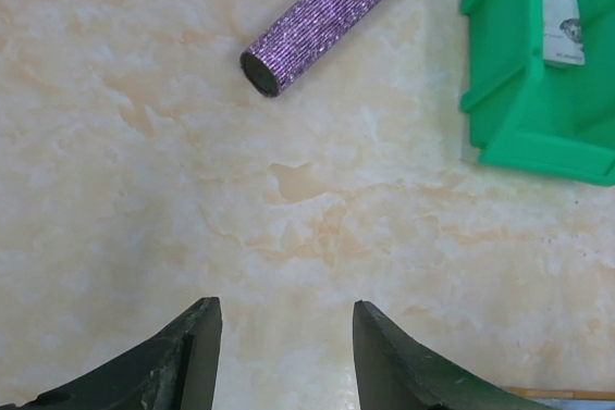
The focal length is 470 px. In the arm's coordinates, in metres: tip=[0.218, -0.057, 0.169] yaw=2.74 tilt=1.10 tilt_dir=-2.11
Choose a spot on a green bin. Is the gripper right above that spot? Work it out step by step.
Green bin: at (568, 122)
Going straight down, the gripper lands at: (219, 333)
Error right in the image ≈ 0.286 m
Error up in the image ≈ 0.178 m
Image right, in the arm's axes = (cos(yaw), sin(yaw)) = (cos(2.74), sin(2.74)) = (-0.920, 0.391)
Image up, in the arm's axes = (-sin(yaw), cos(yaw)) = (-0.391, -0.920)
Move = error right × image right + error up × image up = 0.286 × (-0.920, 0.391) + 0.178 × (-0.391, -0.920) = (-0.333, -0.052) m
New position = tip + move = (0.218, -0.057) + (-0.333, -0.052) = (-0.115, -0.109) m
Distance to move = √((-0.333)² + (-0.052)²) = 0.337 m
Lined up (within 0.02 m)? 0.337 ≥ 0.02, so no
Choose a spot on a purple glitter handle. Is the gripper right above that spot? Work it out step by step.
Purple glitter handle: at (311, 26)
Going straight down, the gripper lands at: (219, 333)
Error right in the image ≈ 0.050 m
Error up in the image ≈ 0.202 m
Image right, in the arm's axes = (cos(yaw), sin(yaw)) = (cos(2.74), sin(2.74)) = (-0.920, 0.391)
Image up, in the arm's axes = (-sin(yaw), cos(yaw)) = (-0.391, -0.920)
Move = error right × image right + error up × image up = 0.050 × (-0.920, 0.391) + 0.202 × (-0.391, -0.920) = (-0.125, -0.166) m
New position = tip + move = (0.218, -0.057) + (-0.125, -0.166) = (0.093, -0.223) m
Distance to move = √((-0.125)² + (-0.166)²) = 0.208 m
Lined up (within 0.02 m)? 0.208 ≥ 0.02, so no
